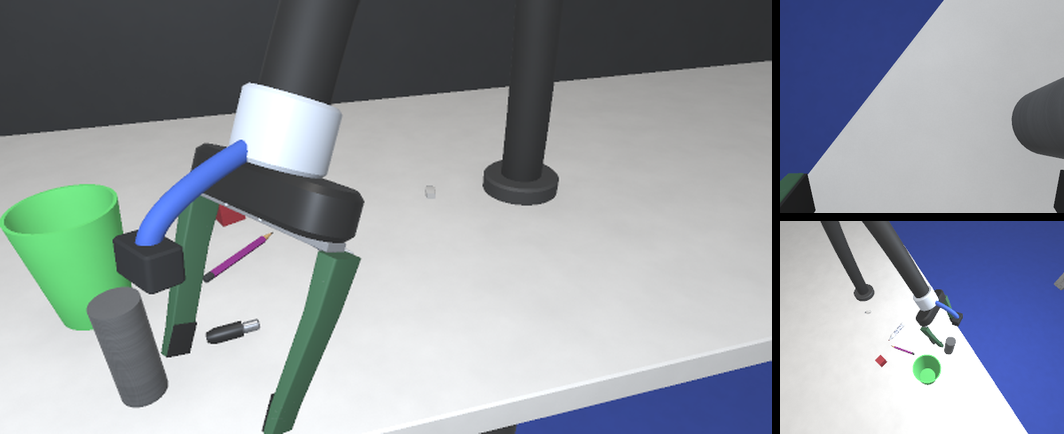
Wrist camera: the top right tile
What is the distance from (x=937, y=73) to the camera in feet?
0.40

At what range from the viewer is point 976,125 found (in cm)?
11.9

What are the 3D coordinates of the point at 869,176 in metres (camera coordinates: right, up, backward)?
(-0.026, -0.035, -0.120)

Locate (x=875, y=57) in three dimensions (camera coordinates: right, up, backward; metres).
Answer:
(-0.198, 0.208, -0.998)

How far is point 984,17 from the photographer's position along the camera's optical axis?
12.5 cm

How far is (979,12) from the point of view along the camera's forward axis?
0.13 metres

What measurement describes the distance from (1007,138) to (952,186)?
36 mm

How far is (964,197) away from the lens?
0.12m

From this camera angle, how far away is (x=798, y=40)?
1032mm

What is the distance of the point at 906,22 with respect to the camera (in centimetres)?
100.7

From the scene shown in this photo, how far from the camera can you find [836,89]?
0.99 metres

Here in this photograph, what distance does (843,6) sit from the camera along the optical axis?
103.7 cm

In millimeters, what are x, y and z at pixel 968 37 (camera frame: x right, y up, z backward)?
(26, 37, -124)
